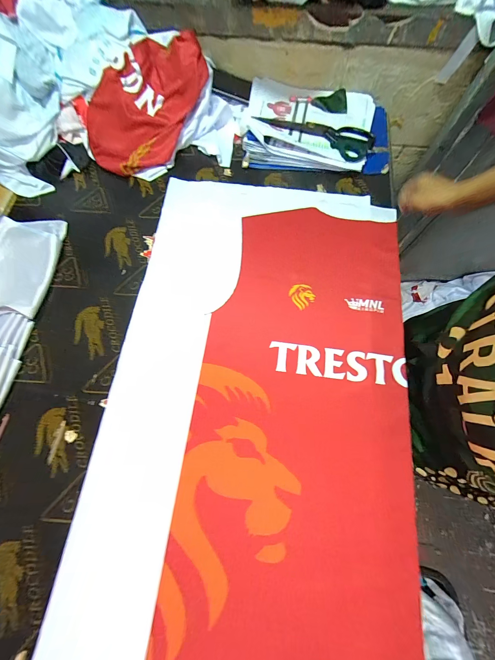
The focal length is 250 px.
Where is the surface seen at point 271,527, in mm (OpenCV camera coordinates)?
(37, 304, 390)

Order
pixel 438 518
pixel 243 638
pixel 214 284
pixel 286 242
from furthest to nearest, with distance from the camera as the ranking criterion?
pixel 438 518 → pixel 214 284 → pixel 286 242 → pixel 243 638

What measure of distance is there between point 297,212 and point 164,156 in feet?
1.148

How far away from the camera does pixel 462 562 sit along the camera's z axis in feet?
3.295

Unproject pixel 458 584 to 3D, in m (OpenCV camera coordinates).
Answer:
(0.816, 0.982, 0.978)

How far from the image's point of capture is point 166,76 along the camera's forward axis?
55.5cm

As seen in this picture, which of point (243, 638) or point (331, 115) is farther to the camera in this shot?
point (331, 115)

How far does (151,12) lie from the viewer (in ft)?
1.730

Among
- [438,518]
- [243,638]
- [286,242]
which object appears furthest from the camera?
[438,518]

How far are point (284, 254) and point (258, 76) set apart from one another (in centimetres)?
51.0

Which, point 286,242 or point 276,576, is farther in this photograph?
point 286,242

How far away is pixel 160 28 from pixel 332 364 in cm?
80.4

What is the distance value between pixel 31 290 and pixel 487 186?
832 mm

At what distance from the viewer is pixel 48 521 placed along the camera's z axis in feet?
1.300

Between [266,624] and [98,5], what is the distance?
111.2 cm

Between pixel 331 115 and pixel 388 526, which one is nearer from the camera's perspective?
pixel 388 526

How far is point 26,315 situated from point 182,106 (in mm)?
561

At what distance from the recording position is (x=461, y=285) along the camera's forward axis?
1.162m

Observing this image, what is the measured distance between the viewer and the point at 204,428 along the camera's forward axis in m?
0.436

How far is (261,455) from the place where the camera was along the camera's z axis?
1.386 feet

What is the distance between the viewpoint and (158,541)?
18.39 inches

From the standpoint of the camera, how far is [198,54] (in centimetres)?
54.0

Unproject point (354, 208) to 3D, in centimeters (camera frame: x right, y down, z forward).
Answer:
(24.7, -27.9, 58.3)
